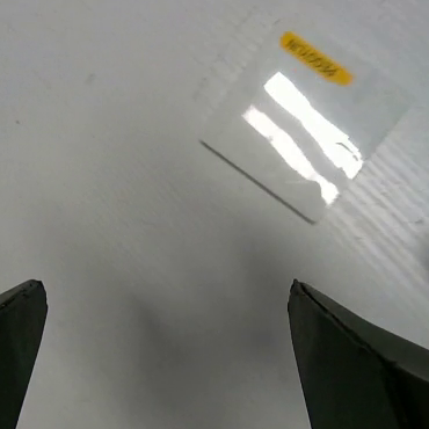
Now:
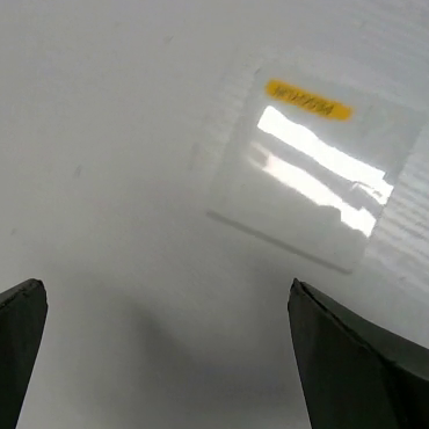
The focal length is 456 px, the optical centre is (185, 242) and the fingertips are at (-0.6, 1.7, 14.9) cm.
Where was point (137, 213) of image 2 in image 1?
[137, 129]
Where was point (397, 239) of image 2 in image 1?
[361, 203]
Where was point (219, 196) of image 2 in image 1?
[216, 129]
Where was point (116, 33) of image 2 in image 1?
out of view
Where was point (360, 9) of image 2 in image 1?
out of view
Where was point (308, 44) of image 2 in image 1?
[328, 7]
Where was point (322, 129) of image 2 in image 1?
[322, 89]
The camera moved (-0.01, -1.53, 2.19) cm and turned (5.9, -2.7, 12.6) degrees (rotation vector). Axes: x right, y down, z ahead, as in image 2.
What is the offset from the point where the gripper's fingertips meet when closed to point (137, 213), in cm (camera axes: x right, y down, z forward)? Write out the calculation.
In image 1: (137, 129)
Lens distortion: small
Without the rotation = (137, 129) rotated by (-5.9, 2.7, -12.6) degrees = (141, 188)
Disparity in y = 188 − 213 = -25 px
Pixels from centre = 188 − 242 = -54 px
Depth = (focal length × move down − pixels from centre × move ahead) / disparity = (456 × (-1.53) − (-54) × 2.19) / (-25) = (-697.68 − (-118.26)) / (-25) = -579.42 / (-25) = 23.2 cm
Right of the camera = (x − centre x) × depth / focal length = (137 − 185) × 23.2 / 456 = -2.4 cm
Down from the camera = (y − centre y) × depth / focal length = (213 − 242) × 23.2 / 456 = -1.5 cm
From the fingertips = (right, down, depth) − fingertips = (-2.4, -1.5, 23.2) − (-0.6, 1.7, 14.9) = (-1.8, -3.2, 8.3) cm
Is that point where the fingertips would close? no
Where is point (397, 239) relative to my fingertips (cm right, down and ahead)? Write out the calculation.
In image 1: (361, 203)
Lens distortion: small
Without the rotation = (361, 203) rotated by (-5.9, 2.7, -12.6) degrees = (377, 209)
Disparity in y = 209 − 239 = -30 px
Pixels from centre = 209 − 242 = -33 px
Depth = (focal length × move down − pixels from centre × move ahead) / disparity = (456 × (-1.53) − (-33) × 2.19) / (-30) = (-697.68 − (-72.27)) / (-30) = -625.41 / (-30) = 20.8 cm
Right of the camera = (x − centre x) × depth / focal length = (397 − 185) × 20.8 / 456 = 9.7 cm
Down from the camera = (y − centre y) × depth / focal length = (239 − 242) × 20.8 / 456 = -0.1 cm
From the fingertips = (right, down, depth) − fingertips = (9.7, -0.1, 20.8) − (-0.6, 1.7, 14.9) = (10.3, -1.8, 5.9) cm
Is that point where the fingertips would close? no
